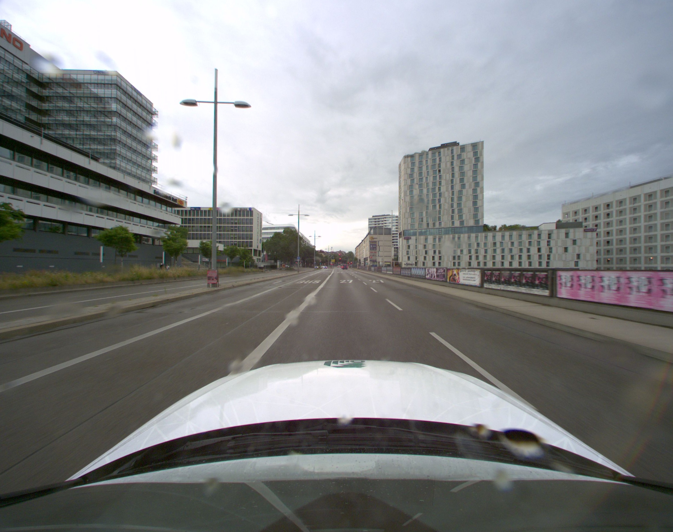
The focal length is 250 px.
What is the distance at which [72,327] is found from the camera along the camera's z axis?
696 cm

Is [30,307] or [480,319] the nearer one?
[480,319]

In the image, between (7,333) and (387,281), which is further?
(387,281)

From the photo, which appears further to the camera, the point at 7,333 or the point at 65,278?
the point at 65,278

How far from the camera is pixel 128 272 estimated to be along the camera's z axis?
25760 millimetres

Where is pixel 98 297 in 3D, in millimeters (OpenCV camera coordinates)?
(-13507, 1801, 14001)

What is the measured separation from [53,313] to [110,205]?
4726 cm

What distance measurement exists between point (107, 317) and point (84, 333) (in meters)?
2.36

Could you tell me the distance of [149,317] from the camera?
25.3 ft

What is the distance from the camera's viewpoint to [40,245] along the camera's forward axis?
34477 mm

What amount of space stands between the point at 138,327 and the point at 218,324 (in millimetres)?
1958

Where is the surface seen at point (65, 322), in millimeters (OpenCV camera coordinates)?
(-7484, 1545, 6825)

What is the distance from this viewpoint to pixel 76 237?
3926 centimetres

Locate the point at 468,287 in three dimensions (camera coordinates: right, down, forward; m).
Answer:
(6.95, 1.24, 13.81)

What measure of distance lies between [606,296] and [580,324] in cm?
199

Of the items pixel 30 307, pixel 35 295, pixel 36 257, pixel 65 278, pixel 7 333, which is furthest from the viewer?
pixel 36 257

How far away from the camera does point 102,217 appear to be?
1649 inches

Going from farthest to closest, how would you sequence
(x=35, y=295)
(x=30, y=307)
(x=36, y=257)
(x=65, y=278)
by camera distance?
(x=36, y=257), (x=65, y=278), (x=35, y=295), (x=30, y=307)

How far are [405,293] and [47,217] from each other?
159ft

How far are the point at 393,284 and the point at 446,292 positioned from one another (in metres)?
7.73

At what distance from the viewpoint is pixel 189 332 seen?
581 cm

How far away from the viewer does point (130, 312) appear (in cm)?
873

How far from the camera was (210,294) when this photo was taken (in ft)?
46.3
